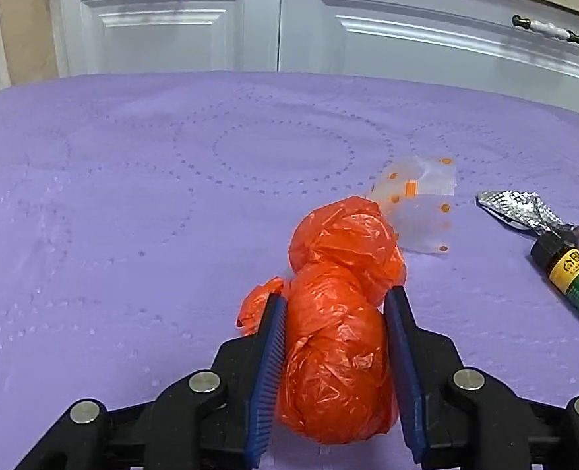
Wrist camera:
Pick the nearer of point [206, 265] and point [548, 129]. point [206, 265]
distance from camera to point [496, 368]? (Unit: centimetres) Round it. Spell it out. sixteen centimetres
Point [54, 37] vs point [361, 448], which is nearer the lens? point [361, 448]
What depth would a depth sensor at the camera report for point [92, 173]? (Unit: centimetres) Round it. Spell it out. twenty-six centimetres
